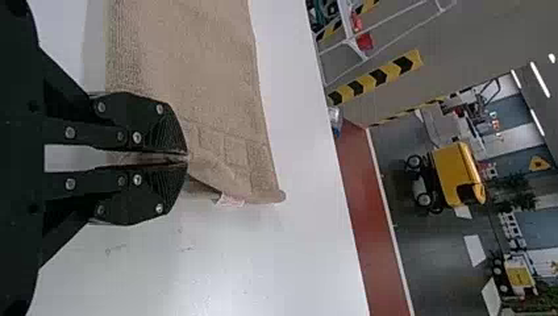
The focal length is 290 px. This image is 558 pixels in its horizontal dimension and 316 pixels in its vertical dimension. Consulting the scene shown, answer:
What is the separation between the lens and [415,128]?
17.111 feet

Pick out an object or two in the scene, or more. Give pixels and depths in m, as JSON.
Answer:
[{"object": "pale tag", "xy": [230, 200], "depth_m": 0.254}]

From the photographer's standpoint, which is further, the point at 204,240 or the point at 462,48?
the point at 462,48

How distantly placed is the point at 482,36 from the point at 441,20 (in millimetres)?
269

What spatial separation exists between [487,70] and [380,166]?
1345 mm

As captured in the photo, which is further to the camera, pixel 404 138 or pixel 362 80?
pixel 404 138

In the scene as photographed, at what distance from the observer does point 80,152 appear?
183 millimetres

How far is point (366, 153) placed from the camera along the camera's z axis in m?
2.888

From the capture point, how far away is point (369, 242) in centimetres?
228.7

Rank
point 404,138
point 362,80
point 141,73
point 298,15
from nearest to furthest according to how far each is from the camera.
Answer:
point 141,73, point 298,15, point 362,80, point 404,138

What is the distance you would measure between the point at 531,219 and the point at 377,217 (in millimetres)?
12496

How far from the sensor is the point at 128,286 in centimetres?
17.7

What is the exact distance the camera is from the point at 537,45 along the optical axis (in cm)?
196.3

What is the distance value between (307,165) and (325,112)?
5.12 inches

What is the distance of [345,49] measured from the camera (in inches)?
91.81

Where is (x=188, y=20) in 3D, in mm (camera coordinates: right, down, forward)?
(-94, -136, 284)

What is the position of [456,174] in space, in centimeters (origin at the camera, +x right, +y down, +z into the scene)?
(208.8, 21.4, 343.2)

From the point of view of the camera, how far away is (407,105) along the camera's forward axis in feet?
8.418
